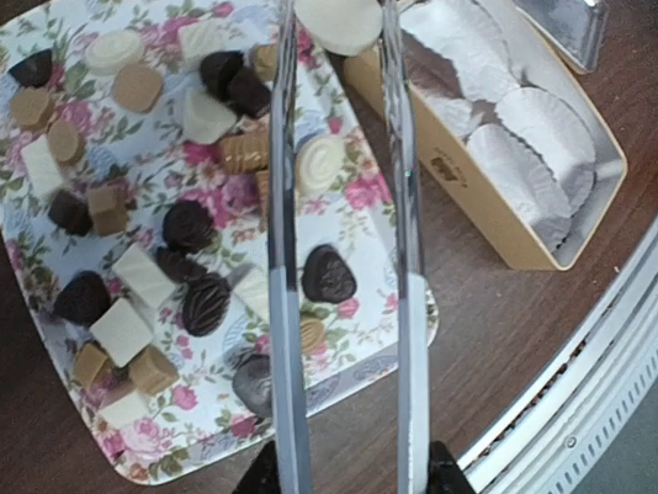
[INFO] the tan tin at [505, 229] minus the floral tray at [129, 467] depth: 1.6 inches
[INFO] nearer the camera, the surface at [6, 359] or the surface at [495, 137]: the surface at [6, 359]
[INFO] distance camera to the surface at [44, 322]: 7.5 inches
[INFO] closest to lens, the surface at [509, 469] or the surface at [171, 238]: the surface at [171, 238]
[INFO] closer: the surface at [635, 261] or the surface at [14, 184]: the surface at [14, 184]
[INFO] 3D distance between the tan tin at [505, 229] and the floral tray at [129, 467]: 10.4 inches
